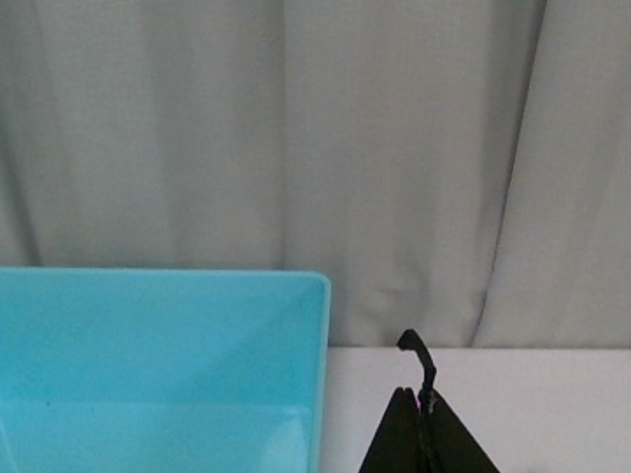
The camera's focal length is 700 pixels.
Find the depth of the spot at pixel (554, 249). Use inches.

17.5

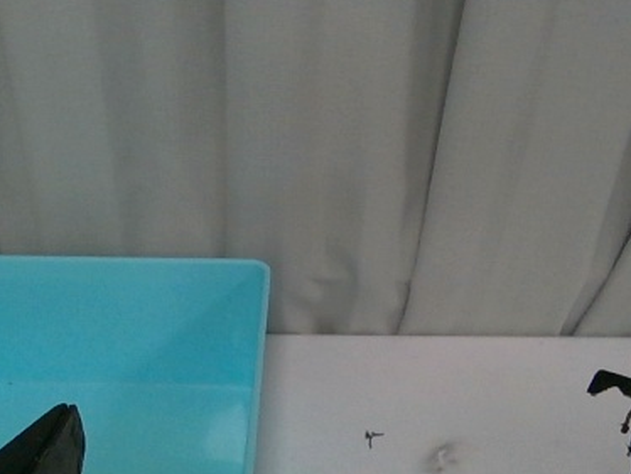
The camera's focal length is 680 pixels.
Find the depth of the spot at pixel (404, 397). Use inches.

19.0

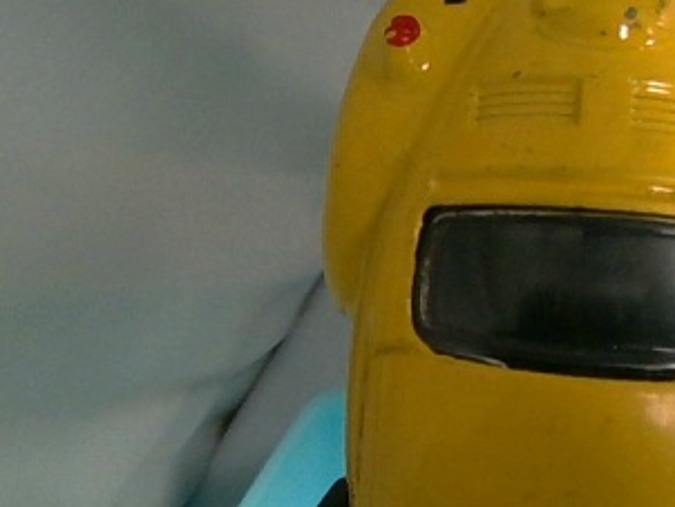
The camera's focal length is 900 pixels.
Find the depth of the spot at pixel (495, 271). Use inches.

2.6

